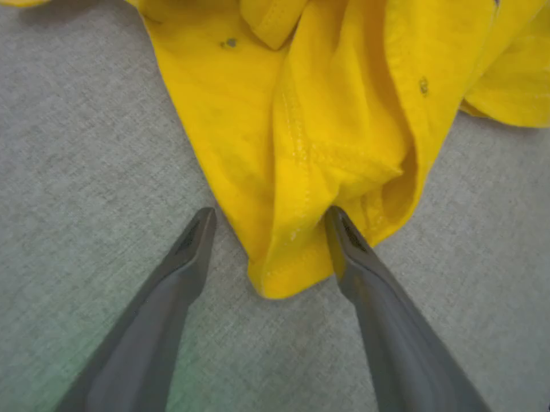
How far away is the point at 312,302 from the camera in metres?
0.099

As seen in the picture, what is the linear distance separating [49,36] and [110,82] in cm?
3.4

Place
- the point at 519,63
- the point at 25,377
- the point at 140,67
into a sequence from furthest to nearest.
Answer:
the point at 519,63 → the point at 140,67 → the point at 25,377

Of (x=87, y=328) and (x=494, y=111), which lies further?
(x=494, y=111)

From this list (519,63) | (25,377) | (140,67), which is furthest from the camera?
(519,63)

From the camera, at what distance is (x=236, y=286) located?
3.79 inches

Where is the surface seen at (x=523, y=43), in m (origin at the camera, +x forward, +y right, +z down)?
(0.131, 0.118, -0.077)

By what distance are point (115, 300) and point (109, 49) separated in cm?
9.9

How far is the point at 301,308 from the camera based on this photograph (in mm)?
98

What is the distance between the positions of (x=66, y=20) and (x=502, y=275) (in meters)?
0.213

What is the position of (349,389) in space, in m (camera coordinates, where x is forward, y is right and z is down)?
(0.095, 0.025, 0.061)

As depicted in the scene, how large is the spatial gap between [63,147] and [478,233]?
16.9cm

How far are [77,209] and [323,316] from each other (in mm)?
92

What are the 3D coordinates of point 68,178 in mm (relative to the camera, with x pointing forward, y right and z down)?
(93, -72, -10)

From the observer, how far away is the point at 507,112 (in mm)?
138

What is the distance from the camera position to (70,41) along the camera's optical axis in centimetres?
10.6

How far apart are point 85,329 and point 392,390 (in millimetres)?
85

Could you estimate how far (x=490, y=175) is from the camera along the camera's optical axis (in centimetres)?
13.3

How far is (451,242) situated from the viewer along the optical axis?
0.120 m

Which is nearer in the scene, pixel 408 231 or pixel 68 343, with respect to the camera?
pixel 68 343

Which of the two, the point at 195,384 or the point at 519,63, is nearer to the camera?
the point at 195,384

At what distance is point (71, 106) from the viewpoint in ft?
0.328

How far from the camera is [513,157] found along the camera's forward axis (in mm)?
140
